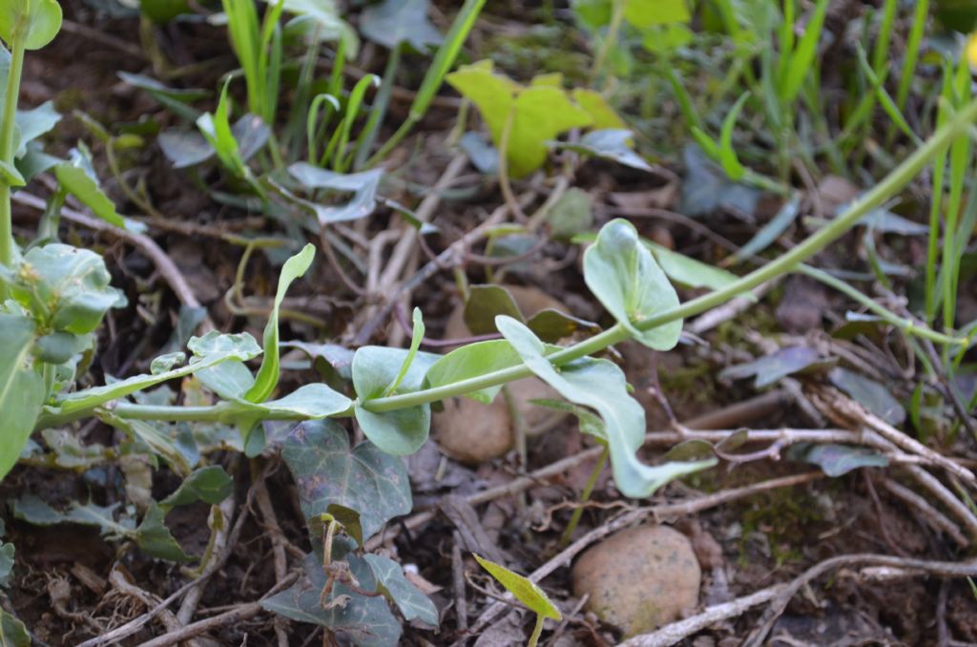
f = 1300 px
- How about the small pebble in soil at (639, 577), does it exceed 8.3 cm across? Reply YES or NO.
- NO
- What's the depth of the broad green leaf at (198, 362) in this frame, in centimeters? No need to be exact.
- 31 cm
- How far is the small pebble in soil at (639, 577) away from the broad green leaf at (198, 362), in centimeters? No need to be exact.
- 14 cm
